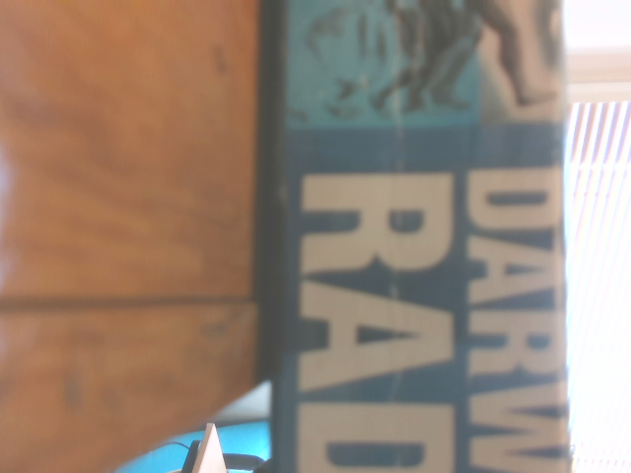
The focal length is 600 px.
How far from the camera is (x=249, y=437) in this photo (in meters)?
1.789
